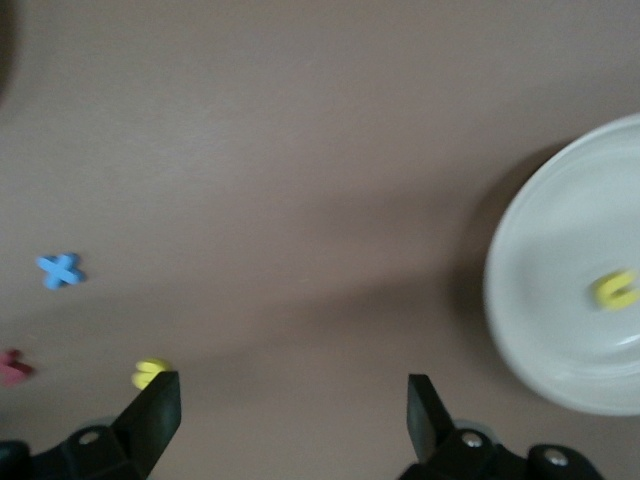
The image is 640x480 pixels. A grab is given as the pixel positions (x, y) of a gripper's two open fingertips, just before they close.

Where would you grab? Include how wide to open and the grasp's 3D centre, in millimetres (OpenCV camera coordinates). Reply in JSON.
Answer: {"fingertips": [[38, 274], [94, 262]], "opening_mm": 45, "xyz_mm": [-189, 20, 283]}

